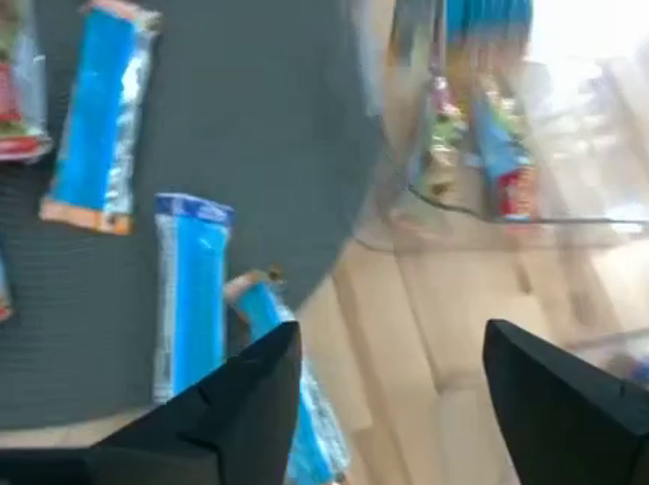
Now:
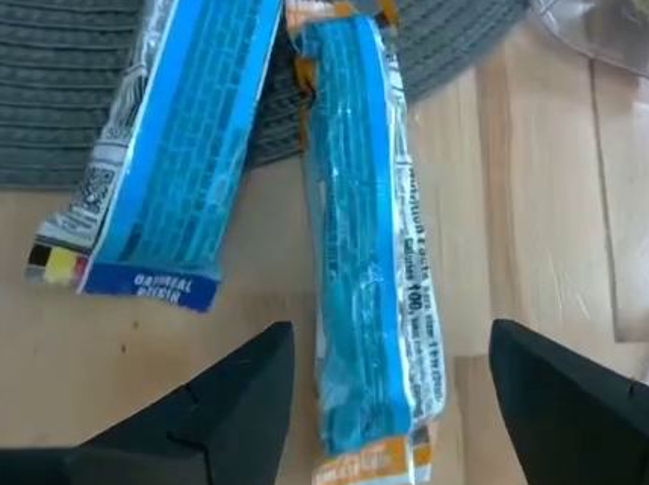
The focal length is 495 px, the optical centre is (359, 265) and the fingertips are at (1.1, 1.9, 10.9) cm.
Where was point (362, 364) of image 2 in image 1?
[301, 457]
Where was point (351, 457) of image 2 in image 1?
out of view
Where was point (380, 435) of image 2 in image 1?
[319, 484]
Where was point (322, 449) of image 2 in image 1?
out of view
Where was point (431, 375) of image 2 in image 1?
[338, 447]
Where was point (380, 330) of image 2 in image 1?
[306, 436]
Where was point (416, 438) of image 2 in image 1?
[338, 480]
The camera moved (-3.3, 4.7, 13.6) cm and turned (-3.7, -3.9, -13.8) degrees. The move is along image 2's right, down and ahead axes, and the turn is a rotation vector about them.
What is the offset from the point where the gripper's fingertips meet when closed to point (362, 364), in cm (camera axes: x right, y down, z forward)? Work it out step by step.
Match in image 1: (301, 457)
Lens distortion: small
Without the rotation = (301, 457) rotated by (3.7, 3.9, 13.8) degrees = (297, 405)
Disparity in x = 297 − 362 = -65 px
Pixels from centre = 297 − 359 = -62 px
Depth = (focal length × move right − pixels from centre × move ahead) ÷ disparity = (495 × (-3.3) − (-62) × 13.6) ÷ (-65) = (-1633.5 − (-843.2)) ÷ (-65) = -790.3 ÷ (-65) = 12.2 cm
Right of the camera = (x − centre x) × depth ÷ focal length = (362 − 359) × 12.2 ÷ 495 = 0.1 cm
Down from the camera = (y − centre y) × depth ÷ focal length = (364 − 265) × 12.2 ÷ 495 = 2.4 cm
From the fingertips = (right, down, depth) − fingertips = (0.1, 2.4, 12.2) − (1.1, 1.9, 10.9) = (-1.0, 0.5, 1.3) cm
Is that point where the fingertips would close? maybe
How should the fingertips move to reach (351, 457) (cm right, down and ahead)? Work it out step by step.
Match in image 1: out of view, so can't triangulate
Depth ≈ 12.2 cm
Right of the camera = (x − centre x) × depth ÷ focal length = (351 − 359) × 12.2 ÷ 495 = -0.2 cm
Down from the camera = (y − centre y) × depth ÷ focal length = (457 − 265) × 12.2 ÷ 495 = 4.7 cm
From the fingertips = (right, down, depth) − fingertips = (-0.2, 4.7, 12.2) − (1.1, 1.9, 10.9) = (-1.3, 2.8, 1.3) cm
Is that point where the fingertips would close? no
